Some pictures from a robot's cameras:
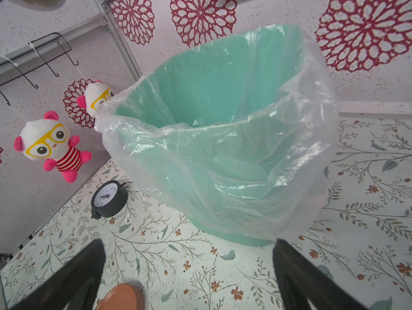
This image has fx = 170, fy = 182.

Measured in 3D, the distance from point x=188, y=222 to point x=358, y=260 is 0.27 meters.
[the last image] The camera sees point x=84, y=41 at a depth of 0.57 meters.
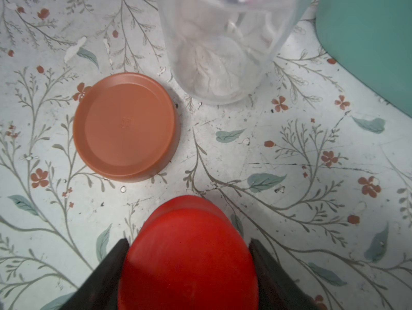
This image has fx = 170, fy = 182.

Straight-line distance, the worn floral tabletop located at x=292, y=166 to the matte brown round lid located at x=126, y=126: 0.14 meters.
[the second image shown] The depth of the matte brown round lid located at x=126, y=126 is 0.13 meters.
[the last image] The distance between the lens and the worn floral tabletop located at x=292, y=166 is 0.15 meters.
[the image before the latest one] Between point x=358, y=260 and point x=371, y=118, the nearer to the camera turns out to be point x=358, y=260.
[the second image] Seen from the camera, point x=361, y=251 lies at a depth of 0.15 meters.
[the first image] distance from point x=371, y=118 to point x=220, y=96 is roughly 0.38 meters
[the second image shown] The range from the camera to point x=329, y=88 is 0.17 meters.
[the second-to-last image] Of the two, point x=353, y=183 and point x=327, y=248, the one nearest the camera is point x=327, y=248.
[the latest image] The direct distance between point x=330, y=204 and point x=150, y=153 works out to 0.15 meters.
